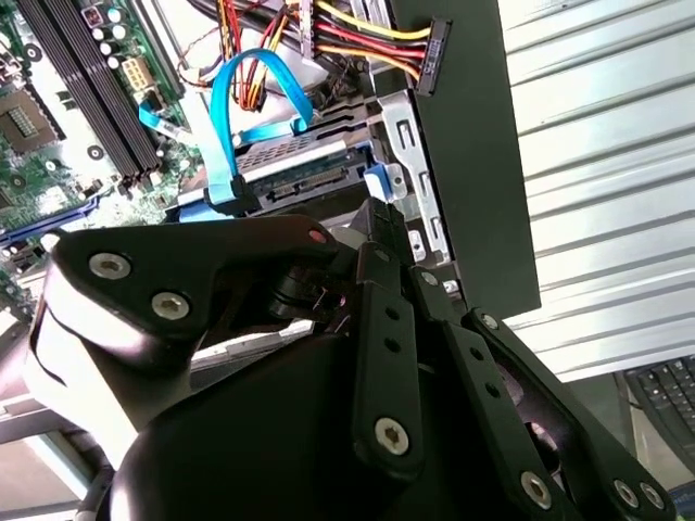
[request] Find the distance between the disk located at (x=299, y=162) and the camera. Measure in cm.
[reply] 20.2
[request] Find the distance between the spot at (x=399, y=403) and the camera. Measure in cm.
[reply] 7.2
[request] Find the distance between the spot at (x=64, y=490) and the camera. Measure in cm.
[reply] 53.9
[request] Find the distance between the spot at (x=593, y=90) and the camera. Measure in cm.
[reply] 32.6
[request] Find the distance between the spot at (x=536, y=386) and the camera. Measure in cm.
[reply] 10.5
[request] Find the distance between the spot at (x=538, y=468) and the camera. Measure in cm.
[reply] 7.2
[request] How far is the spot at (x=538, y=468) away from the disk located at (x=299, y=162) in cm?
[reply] 16.3
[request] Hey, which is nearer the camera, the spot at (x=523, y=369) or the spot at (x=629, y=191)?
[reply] spot at (x=523, y=369)
